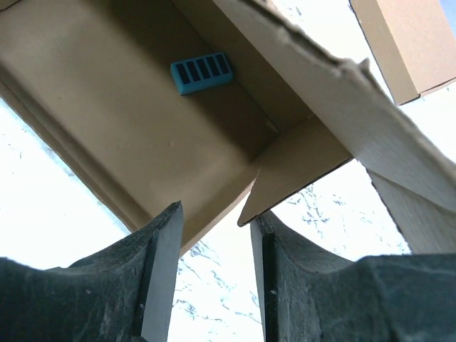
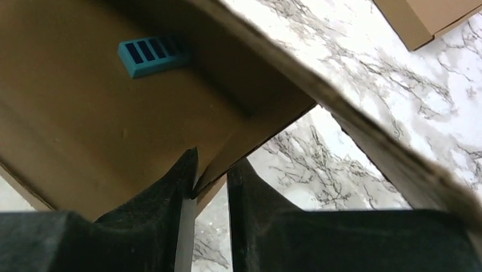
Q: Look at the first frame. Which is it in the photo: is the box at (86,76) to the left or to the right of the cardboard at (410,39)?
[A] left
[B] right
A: [A] left
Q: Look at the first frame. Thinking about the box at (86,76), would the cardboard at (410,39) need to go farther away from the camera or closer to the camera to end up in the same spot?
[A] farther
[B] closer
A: [B] closer
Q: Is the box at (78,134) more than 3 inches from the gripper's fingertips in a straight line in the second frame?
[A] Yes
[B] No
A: [A] Yes
